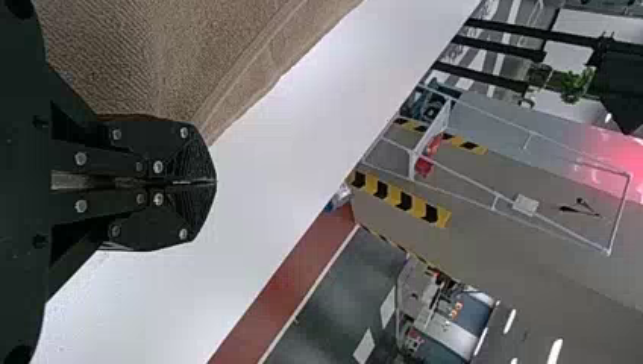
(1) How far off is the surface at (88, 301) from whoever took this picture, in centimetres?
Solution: 26.8 centimetres.
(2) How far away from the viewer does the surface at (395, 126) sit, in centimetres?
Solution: Maybe 266.6 centimetres.
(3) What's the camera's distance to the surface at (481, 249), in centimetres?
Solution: About 208.0 centimetres from the camera.
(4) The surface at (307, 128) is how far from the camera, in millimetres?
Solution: 423 millimetres from the camera.
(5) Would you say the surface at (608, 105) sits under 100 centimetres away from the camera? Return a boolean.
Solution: False
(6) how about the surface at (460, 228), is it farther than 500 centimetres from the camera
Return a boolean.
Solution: False
